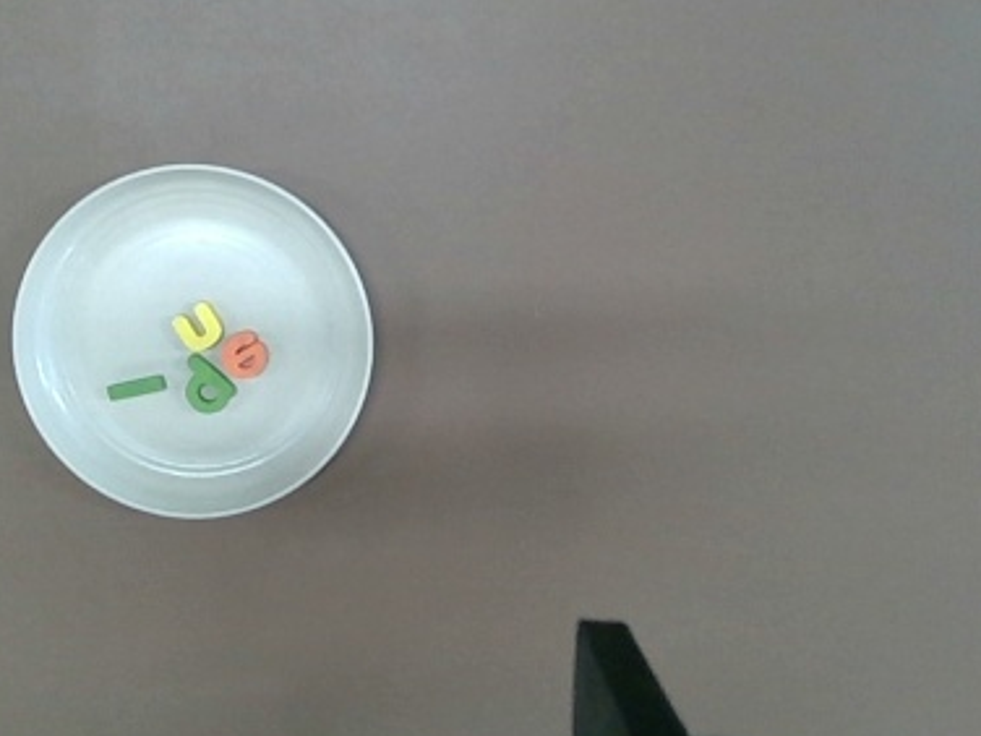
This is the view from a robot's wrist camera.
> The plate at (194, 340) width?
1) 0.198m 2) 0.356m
1
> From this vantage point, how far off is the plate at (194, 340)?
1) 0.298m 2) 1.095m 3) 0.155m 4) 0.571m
4
